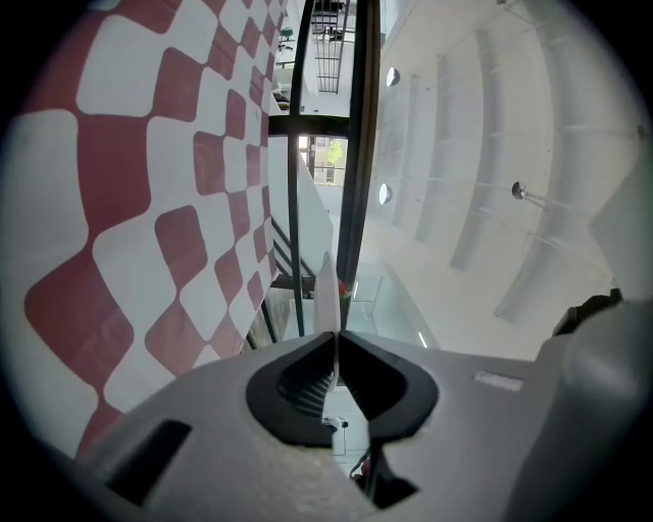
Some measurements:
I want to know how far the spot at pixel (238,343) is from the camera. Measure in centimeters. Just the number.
27

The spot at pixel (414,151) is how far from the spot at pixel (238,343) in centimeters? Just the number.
583

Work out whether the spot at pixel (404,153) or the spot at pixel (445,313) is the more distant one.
spot at pixel (404,153)

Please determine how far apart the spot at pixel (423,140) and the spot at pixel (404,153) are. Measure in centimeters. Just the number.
98

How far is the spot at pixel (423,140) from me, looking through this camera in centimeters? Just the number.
341

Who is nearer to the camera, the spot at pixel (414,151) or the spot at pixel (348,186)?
spot at pixel (348,186)

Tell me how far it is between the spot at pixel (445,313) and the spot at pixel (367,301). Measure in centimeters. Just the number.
262

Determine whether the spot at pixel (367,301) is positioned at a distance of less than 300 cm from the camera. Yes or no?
no

